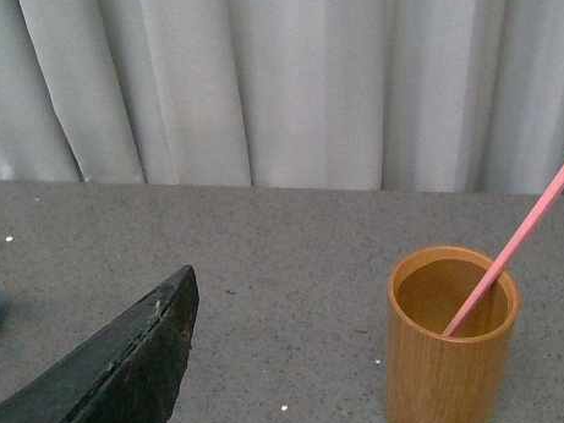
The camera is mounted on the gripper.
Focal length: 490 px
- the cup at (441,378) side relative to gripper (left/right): right
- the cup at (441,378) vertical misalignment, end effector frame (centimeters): 18.9 down
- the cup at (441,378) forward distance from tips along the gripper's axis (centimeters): 11.7
